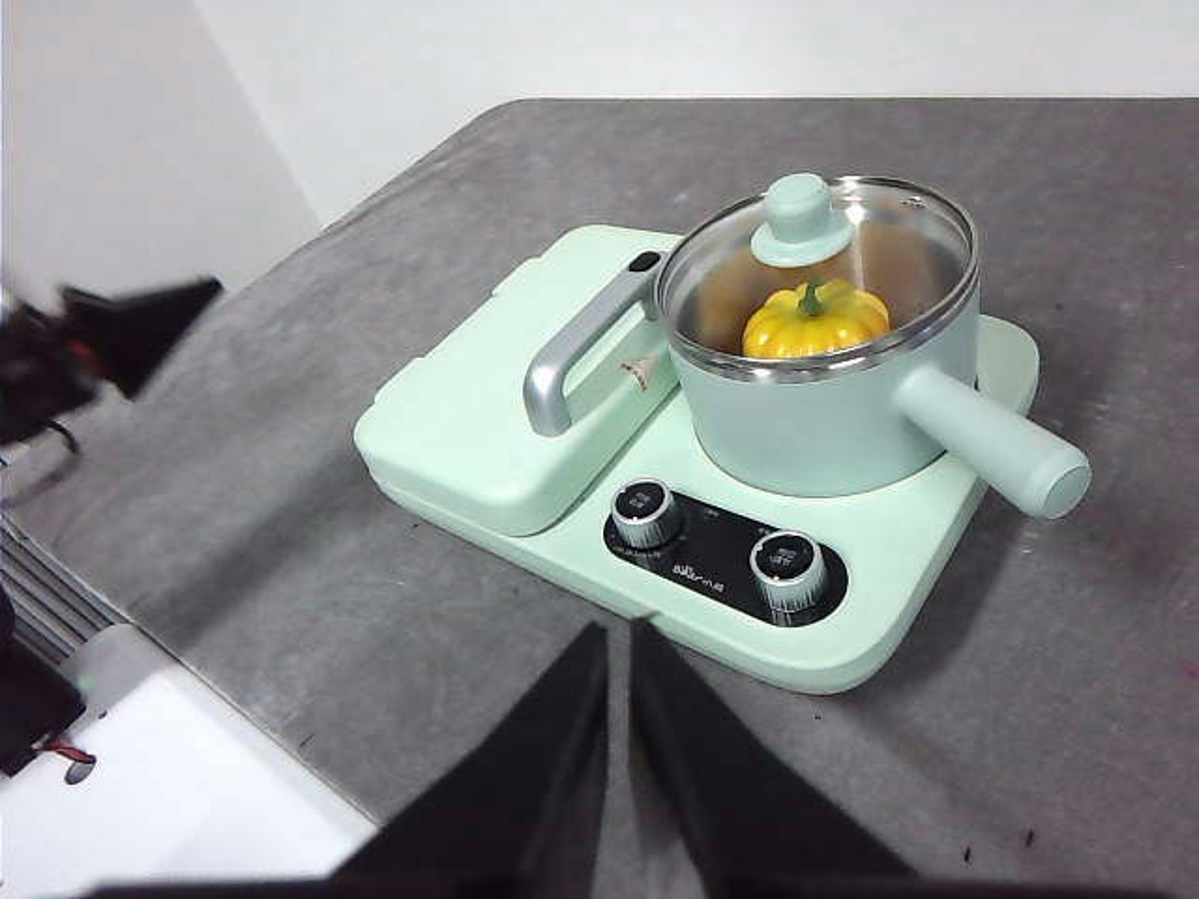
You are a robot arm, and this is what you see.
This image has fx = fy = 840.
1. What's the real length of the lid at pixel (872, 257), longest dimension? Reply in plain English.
15.6 centimetres or so.
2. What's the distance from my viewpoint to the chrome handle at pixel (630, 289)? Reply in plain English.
It's about 48.5 centimetres away.
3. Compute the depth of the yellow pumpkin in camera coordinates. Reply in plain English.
Depth: 45.0 centimetres.
